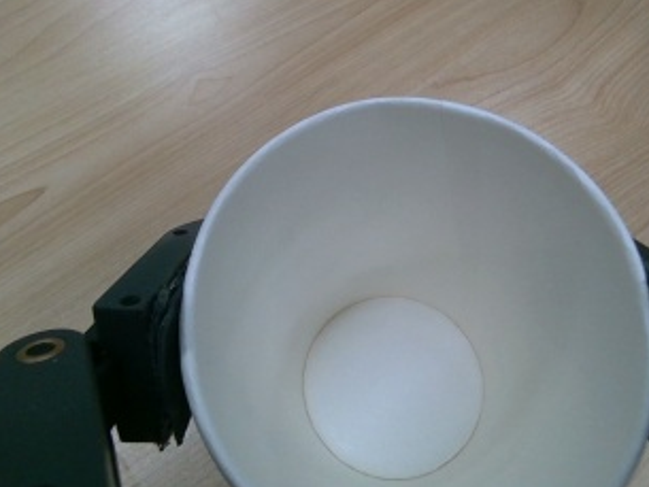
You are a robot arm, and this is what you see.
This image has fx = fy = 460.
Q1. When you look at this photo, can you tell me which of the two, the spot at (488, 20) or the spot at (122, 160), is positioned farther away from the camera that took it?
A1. The spot at (488, 20).

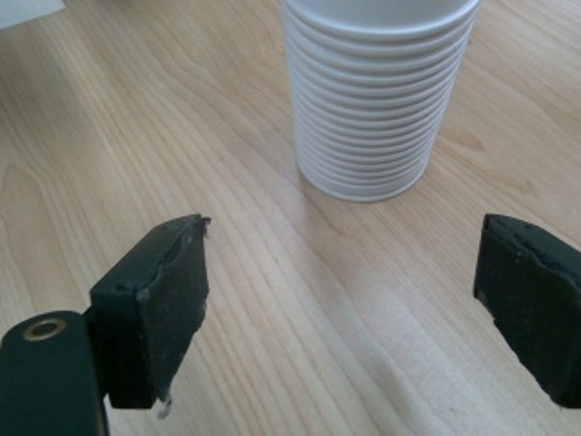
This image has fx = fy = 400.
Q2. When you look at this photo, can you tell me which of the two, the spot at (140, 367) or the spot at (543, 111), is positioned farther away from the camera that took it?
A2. The spot at (543, 111).

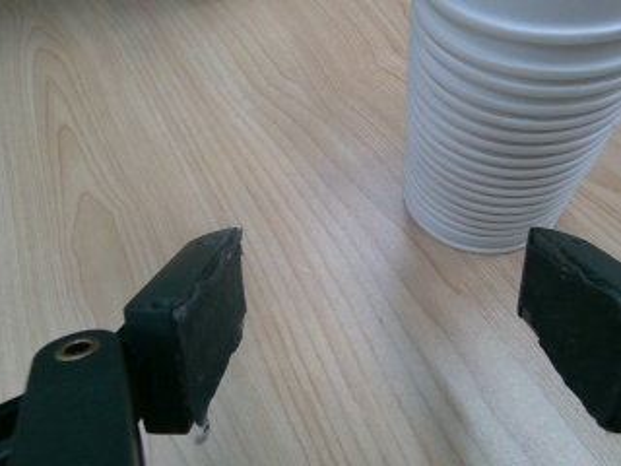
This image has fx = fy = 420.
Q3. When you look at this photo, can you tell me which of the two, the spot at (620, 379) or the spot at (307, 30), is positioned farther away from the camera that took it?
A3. The spot at (307, 30).

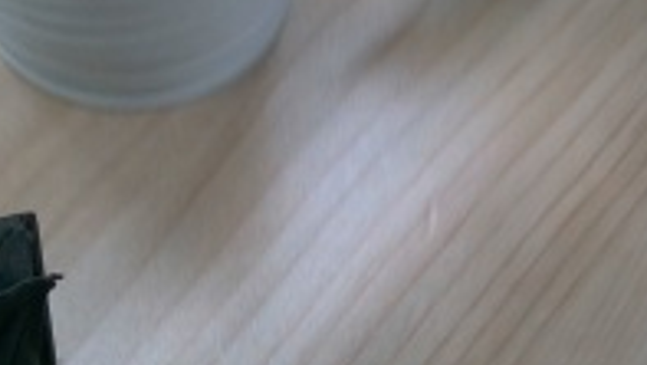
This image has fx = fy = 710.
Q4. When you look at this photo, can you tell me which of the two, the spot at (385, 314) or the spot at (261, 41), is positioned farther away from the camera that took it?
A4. The spot at (261, 41).

